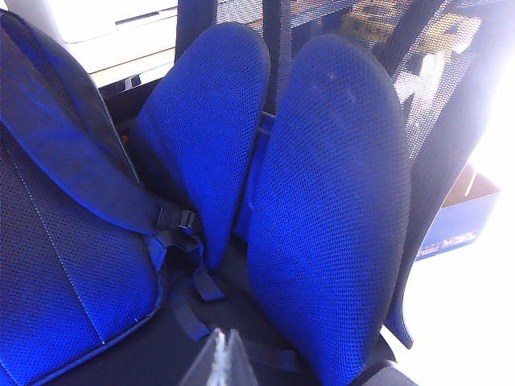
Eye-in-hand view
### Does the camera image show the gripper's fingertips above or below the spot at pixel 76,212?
below

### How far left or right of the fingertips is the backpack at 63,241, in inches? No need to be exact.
left: 9 in

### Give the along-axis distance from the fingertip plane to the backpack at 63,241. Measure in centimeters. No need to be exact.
approx. 27 cm

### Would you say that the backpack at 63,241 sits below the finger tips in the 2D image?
no

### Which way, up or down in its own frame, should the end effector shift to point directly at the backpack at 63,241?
down

